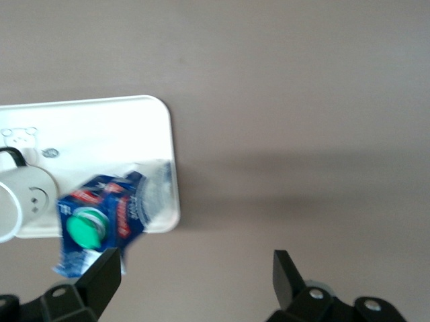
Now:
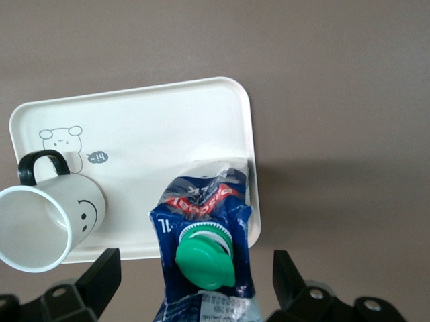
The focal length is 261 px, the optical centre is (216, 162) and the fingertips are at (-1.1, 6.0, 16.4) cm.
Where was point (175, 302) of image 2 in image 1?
[68, 255]
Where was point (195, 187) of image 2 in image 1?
[103, 183]
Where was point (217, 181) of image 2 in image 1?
[112, 180]
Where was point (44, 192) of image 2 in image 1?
[0, 182]
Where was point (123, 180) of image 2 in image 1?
[71, 172]
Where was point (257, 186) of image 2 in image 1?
[177, 183]
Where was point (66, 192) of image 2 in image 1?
[20, 181]
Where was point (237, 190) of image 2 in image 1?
[125, 188]
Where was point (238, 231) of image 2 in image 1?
[108, 214]
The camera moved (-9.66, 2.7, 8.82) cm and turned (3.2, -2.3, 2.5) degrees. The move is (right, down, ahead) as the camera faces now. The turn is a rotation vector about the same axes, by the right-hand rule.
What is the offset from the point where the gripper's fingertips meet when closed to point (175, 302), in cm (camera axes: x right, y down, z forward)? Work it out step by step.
Match in image 1: (68, 255)
Lens distortion: small
With the camera's turn undone = (68, 255) rotated by (-3.2, 2.3, -2.5) degrees = (83, 276)
Parallax in x = 83 - 175 = -92 px
Pixels from centre = 83 - 216 = -133 px
Depth = (focal length * move right - pixels from centre * move ahead) / parallax = (261 * (-9.66) - (-133) * 8.82) / (-92) = (-2521.26 - (-1173.06)) / (-92) = -1348.2 / (-92) = 14.7 cm
Right of the camera = (x - centre x) * depth / focal length = (175 - 216) * 14.7 / 261 = -2.3 cm
Down from the camera = (y - centre y) * depth / focal length = (302 - 162) * 14.7 / 261 = 7.9 cm
From the fingertips = (right, down, depth) - fingertips = (-2.3, 7.9, 14.7) - (-1.1, 6.0, 16.4) = (-1.2, 1.9, -1.7) cm
Between the fingers? no
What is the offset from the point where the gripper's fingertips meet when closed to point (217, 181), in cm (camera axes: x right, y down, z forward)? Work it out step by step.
Match in image 1: (112, 180)
Lens distortion: small
With the camera's turn undone = (112, 180) rotated by (-3.2, 2.3, -2.5) degrees = (125, 199)
Parallax in x = 125 - 217 = -92 px
Pixels from centre = 125 - 216 = -91 px
Depth = (focal length * move right - pixels from centre * move ahead) / parallax = (261 * (-9.66) - (-91) * 8.82) / (-92) = (-2521.26 - (-802.62)) / (-92) = -1718.64 / (-92) = 18.7 cm
Right of the camera = (x - centre x) * depth / focal length = (217 - 216) * 18.7 / 261 = 0.1 cm
Down from the camera = (y - centre y) * depth / focal length = (181 - 162) * 18.7 / 261 = 1.4 cm
From the fingertips = (right, down, depth) - fingertips = (0.1, 1.4, 18.7) - (-1.1, 6.0, 16.4) = (1.2, -4.6, 2.3) cm
Between the fingers? no
